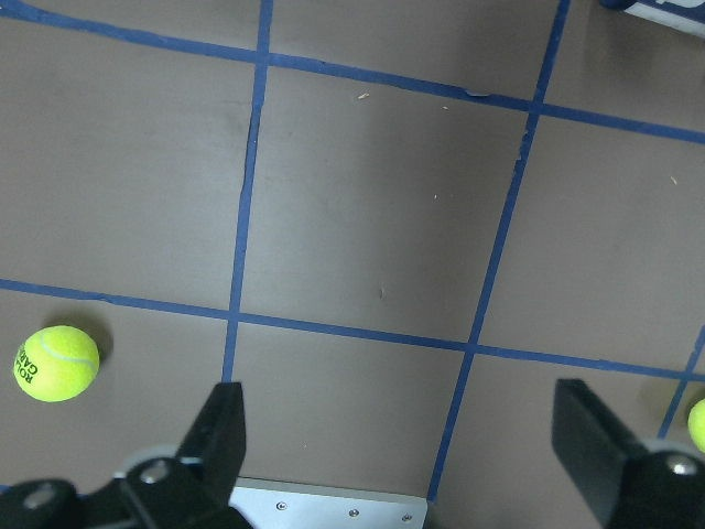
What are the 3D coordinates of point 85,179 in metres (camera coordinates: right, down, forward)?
(-0.243, -0.073, 0.452)

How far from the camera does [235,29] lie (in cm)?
42.1

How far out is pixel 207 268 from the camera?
484 millimetres

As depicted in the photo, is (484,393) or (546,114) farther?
(484,393)

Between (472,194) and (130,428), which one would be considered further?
(130,428)

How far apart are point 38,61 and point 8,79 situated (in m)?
0.030

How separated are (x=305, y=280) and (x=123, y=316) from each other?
17.9cm

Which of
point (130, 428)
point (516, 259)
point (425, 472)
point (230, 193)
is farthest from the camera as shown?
point (425, 472)

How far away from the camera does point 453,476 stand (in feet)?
1.889

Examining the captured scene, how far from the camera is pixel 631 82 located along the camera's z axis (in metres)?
0.451

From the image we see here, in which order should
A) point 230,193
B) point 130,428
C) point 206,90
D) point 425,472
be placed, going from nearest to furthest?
point 206,90 < point 230,193 < point 130,428 < point 425,472

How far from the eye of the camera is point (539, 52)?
17.28 inches

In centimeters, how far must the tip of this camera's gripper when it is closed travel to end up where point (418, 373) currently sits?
38.3

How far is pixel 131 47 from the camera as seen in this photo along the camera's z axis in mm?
421

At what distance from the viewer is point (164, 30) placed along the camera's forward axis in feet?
1.373

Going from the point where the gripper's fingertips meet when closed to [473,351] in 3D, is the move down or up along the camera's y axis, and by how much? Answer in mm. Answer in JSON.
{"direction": "down", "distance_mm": 52}

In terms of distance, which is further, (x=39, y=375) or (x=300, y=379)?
(x=300, y=379)

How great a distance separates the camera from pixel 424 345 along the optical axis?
20.57 inches

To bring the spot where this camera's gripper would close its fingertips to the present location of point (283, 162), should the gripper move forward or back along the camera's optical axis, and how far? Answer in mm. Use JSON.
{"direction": "forward", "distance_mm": 298}

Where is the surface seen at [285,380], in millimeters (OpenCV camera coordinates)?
(-77, 121, 526)

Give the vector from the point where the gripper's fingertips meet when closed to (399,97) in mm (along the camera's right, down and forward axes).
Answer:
(21, -181, 285)

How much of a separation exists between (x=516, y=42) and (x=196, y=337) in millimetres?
398

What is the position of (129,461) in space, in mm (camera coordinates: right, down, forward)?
(-247, 212, 547)

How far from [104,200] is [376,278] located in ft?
0.842

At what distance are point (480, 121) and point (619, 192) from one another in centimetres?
15.1

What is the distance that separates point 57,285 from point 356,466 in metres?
0.354

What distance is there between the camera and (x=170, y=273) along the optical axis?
484 millimetres
